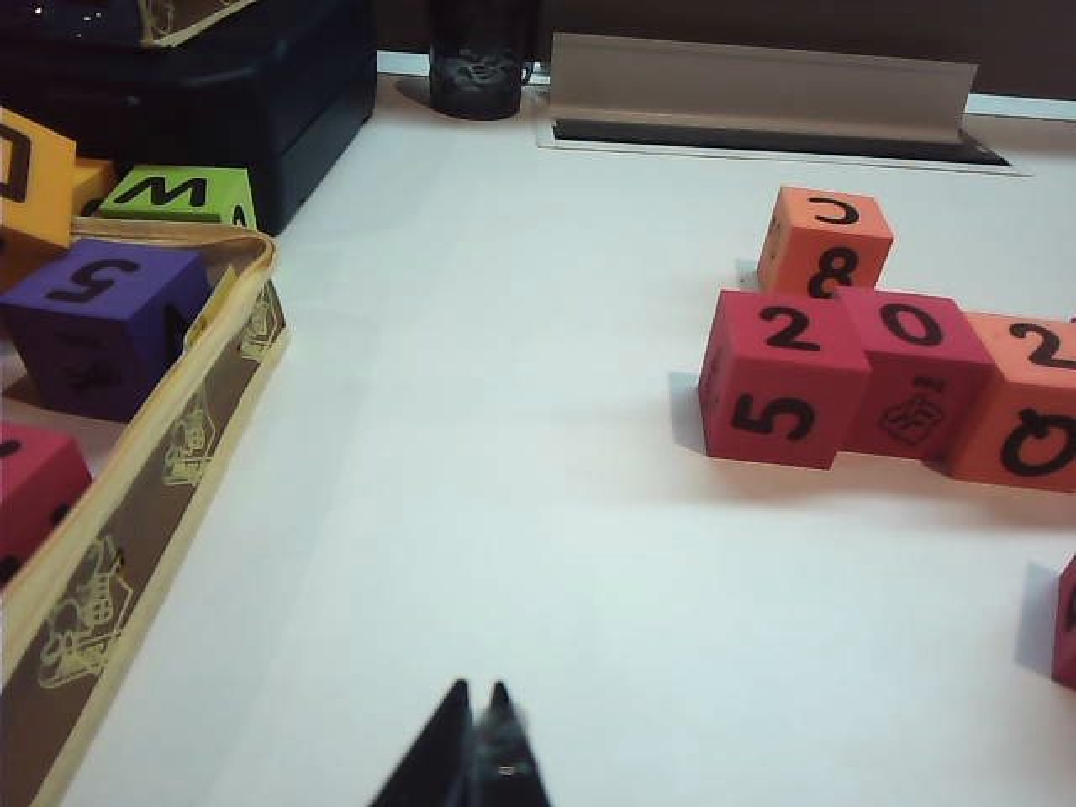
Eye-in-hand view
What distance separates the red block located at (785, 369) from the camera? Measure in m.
About 0.284 m

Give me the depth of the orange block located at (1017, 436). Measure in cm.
About 29.9 cm

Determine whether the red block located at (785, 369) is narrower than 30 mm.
No

